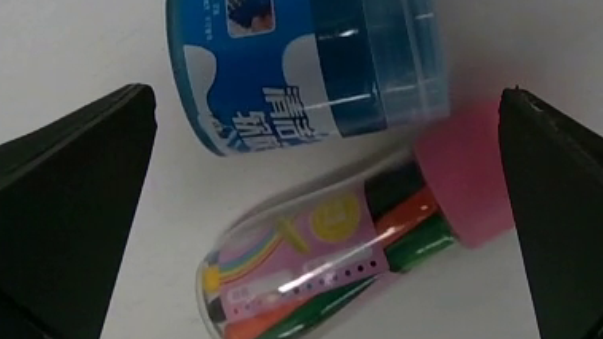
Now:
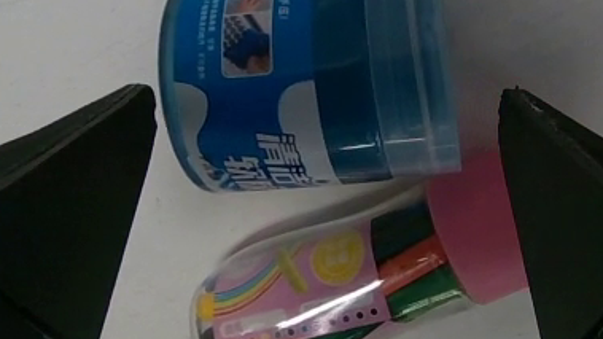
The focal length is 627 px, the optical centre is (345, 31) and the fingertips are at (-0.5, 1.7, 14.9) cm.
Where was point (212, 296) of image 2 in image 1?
[216, 268]
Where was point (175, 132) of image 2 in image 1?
[186, 92]
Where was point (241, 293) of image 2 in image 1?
[245, 261]
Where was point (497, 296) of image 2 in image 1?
[486, 240]
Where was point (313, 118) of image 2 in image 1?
[315, 71]
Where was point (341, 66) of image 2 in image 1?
[338, 23]
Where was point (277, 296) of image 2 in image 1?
[281, 259]
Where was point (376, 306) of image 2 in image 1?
[375, 258]
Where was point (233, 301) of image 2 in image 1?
[238, 269]
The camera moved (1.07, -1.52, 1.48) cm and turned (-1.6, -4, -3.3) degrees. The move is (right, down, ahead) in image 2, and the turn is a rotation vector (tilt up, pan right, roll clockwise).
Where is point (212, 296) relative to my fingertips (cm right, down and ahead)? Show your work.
Same point in image 1: (216, 268)
Lens distortion: small
With the camera's turn undone = (216, 268) rotated by (1.6, 4, 3.3) degrees = (250, 239)
Shift in y = 239 - 296 = -57 px
Pixels from centre = 239 - 31 = 208 px
Depth = (focal length * move down - pixels from centre * move ahead) / shift = (627 * (-1.52) - 208 * 1.48) / (-57) = (-953.04 - 307.84) / (-57) = -1260.88 / (-57) = 22.1 cm
Right of the camera = (x - centre x) * depth / focal length = (212 - 345) * 22.1 / 627 = -4.7 cm
Down from the camera = (y - centre y) * depth / focal length = (296 - 31) * 22.1 / 627 = 9.3 cm
From the fingertips = (right, down, depth) - fingertips = (-4.7, 9.3, 22.1) - (-0.5, 1.7, 14.9) = (-4.2, 7.6, 7.2) cm
Between the fingers? no
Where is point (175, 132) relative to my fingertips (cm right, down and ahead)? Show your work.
Same point in image 1: (186, 92)
Lens distortion: small
With the camera's turn undone = (186, 92) rotated by (1.6, 4, 3.3) degrees = (229, 66)
Shift in y = 66 - 132 = -66 px
Pixels from centre = 66 - 31 = 35 px
Depth = (focal length * move down - pixels from centre * move ahead) / shift = (627 * (-1.52) - 35 * 1.48) / (-66) = (-953.04 - 51.8) / (-66) = -1004.84 / (-66) = 15.2 cm
Right of the camera = (x - centre x) * depth / focal length = (175 - 345) * 15.2 / 627 = -4.1 cm
Down from the camera = (y - centre y) * depth / focal length = (132 - 31) * 15.2 / 627 = 2.4 cm
From the fingertips = (right, down, depth) - fingertips = (-4.1, 2.4, 15.2) - (-0.5, 1.7, 14.9) = (-3.6, 0.7, 0.3) cm
Between the fingers? maybe
